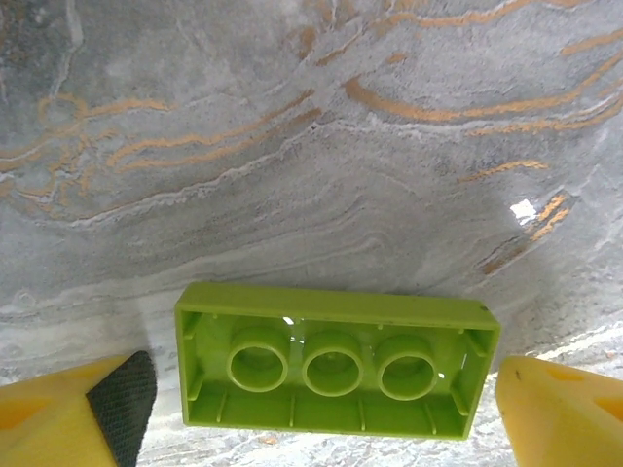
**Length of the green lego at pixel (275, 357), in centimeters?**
6.4

